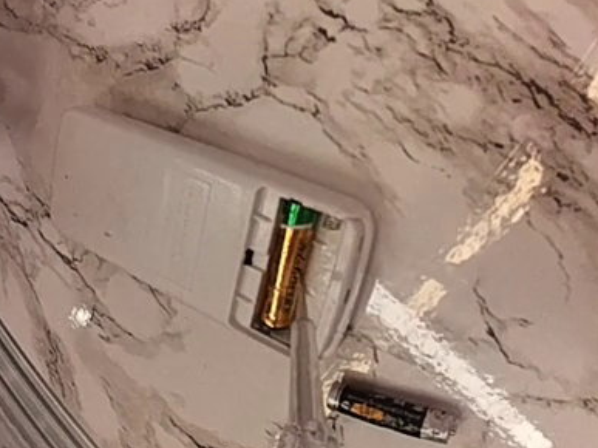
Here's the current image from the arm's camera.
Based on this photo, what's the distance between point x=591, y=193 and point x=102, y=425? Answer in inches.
9.5

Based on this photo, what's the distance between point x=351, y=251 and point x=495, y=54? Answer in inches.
2.7

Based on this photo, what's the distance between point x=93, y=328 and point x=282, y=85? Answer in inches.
5.8

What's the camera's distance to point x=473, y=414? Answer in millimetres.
153

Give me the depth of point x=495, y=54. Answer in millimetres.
133

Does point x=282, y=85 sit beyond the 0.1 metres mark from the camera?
Yep.

